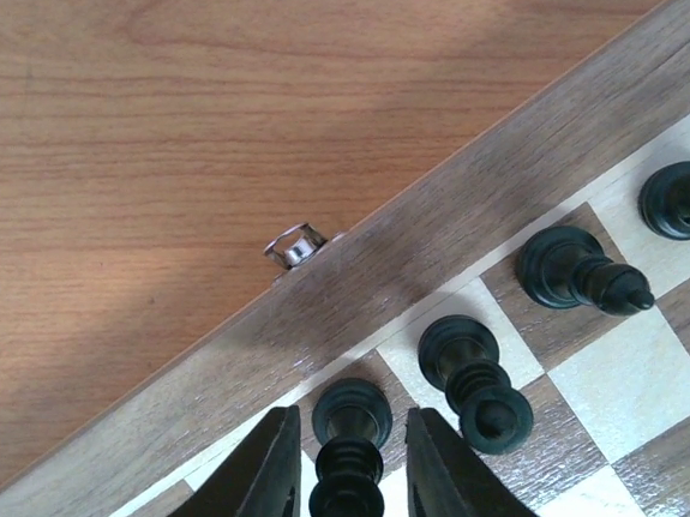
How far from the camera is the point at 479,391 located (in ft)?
0.256

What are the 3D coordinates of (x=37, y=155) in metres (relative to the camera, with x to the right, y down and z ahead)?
(-0.090, -0.030, 0.138)

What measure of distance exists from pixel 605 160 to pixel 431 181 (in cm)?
4.0

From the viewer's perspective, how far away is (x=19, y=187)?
139 millimetres

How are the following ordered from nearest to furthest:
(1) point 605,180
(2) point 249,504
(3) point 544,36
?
(2) point 249,504 → (1) point 605,180 → (3) point 544,36

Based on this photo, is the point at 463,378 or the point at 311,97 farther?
the point at 311,97

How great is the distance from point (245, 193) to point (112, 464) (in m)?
0.081

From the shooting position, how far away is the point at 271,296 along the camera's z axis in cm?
11.5

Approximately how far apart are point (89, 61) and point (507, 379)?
0.452 feet

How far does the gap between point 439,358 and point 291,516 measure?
0.148ft

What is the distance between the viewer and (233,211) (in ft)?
0.451

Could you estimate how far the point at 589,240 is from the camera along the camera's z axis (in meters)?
0.103

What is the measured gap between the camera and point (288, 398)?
0.117m

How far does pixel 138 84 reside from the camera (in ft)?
0.441

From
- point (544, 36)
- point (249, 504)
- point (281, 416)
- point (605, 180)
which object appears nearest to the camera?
point (249, 504)

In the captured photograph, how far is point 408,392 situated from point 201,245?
7.3cm

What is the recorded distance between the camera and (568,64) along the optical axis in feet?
0.422

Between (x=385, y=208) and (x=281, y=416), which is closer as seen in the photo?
(x=281, y=416)

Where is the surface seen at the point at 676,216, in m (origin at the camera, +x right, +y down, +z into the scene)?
(0.072, -0.009, 0.101)

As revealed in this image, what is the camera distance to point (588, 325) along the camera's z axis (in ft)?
0.368

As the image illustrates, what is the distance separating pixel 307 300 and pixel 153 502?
0.069 meters

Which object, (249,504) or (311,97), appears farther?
(311,97)

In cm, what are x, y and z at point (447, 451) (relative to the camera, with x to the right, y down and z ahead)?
(1.6, 3.0, 7.1)
